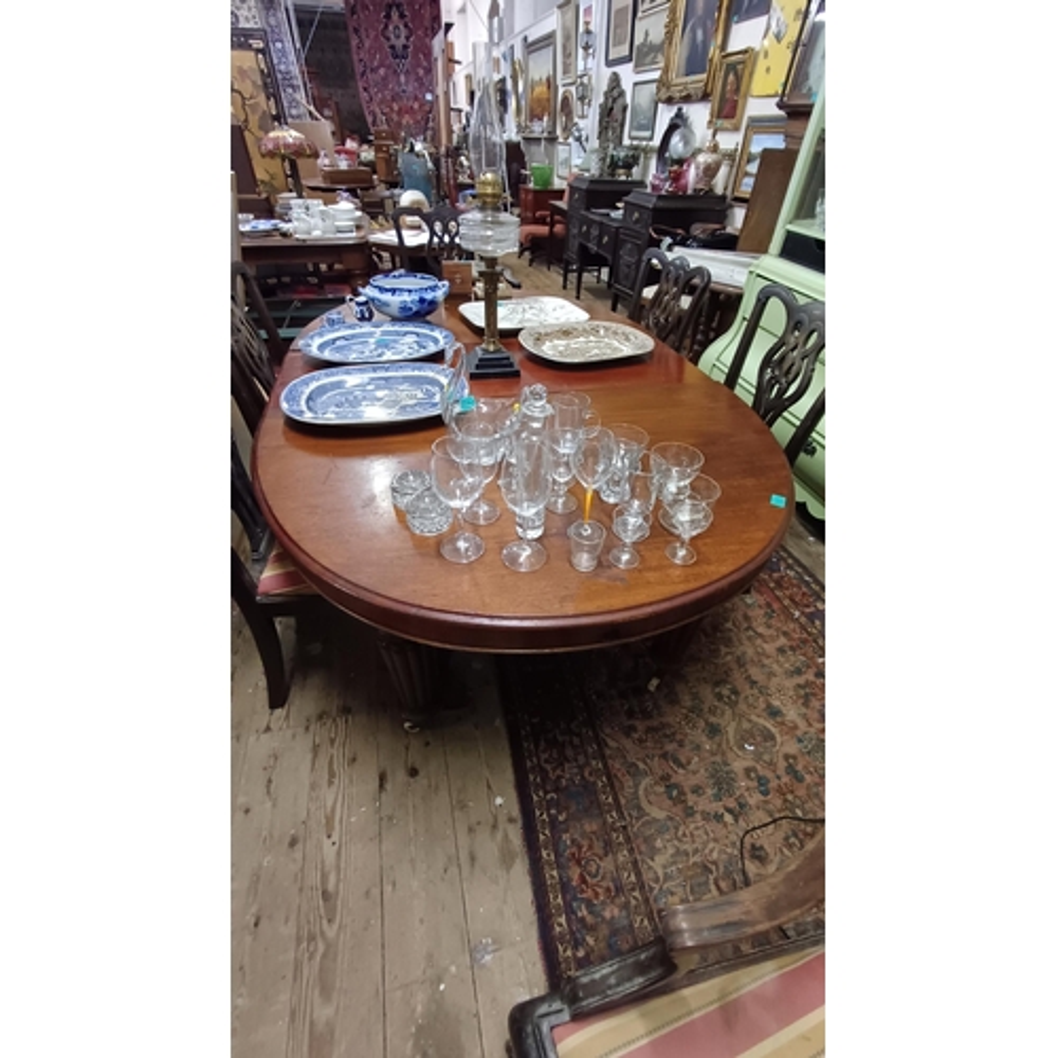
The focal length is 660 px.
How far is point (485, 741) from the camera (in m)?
1.62
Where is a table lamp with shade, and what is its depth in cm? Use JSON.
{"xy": [288, 151], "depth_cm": 377.2}
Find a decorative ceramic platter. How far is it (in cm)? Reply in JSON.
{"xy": [367, 394], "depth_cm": 153.7}
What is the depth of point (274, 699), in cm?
166.6
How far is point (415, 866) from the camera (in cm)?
139.3
